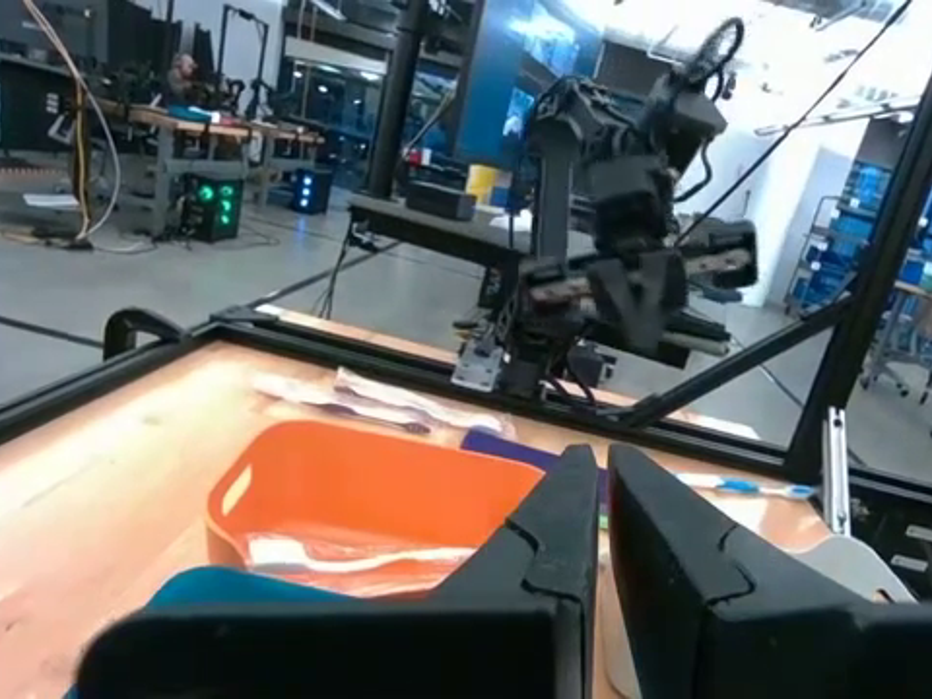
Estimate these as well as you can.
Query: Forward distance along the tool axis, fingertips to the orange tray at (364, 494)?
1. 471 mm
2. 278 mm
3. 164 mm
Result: 2
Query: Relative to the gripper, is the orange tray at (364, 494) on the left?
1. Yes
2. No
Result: 1
